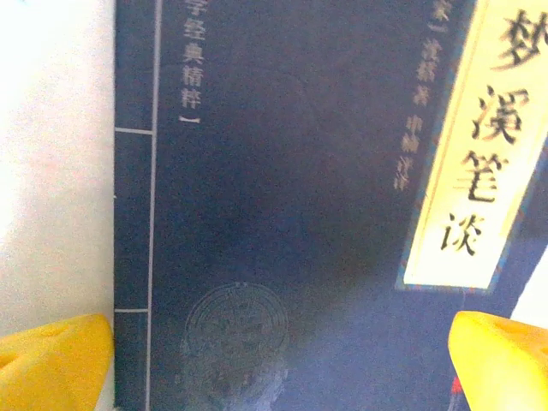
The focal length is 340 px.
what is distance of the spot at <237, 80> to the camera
It's 0.082m away.

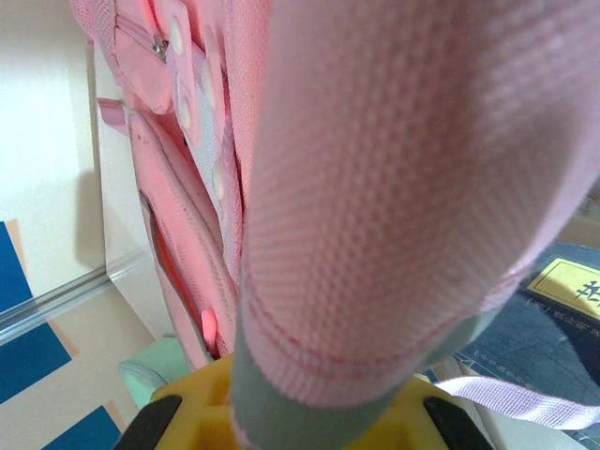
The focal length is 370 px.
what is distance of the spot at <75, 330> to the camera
It's 0.746m away.

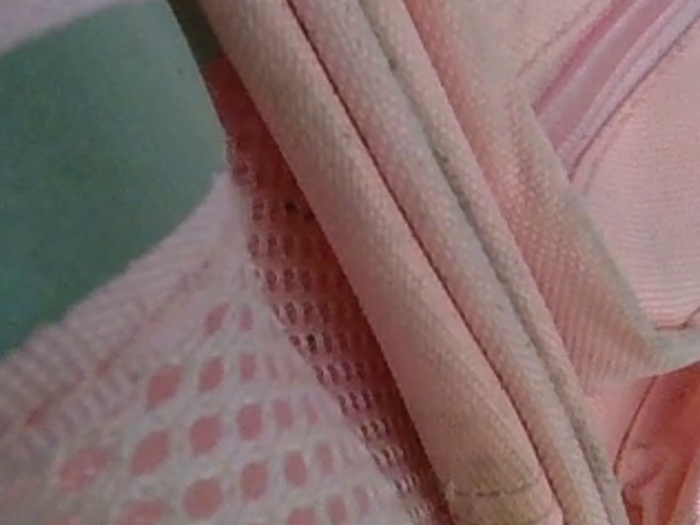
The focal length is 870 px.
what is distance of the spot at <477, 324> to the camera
It's 0.092m away.

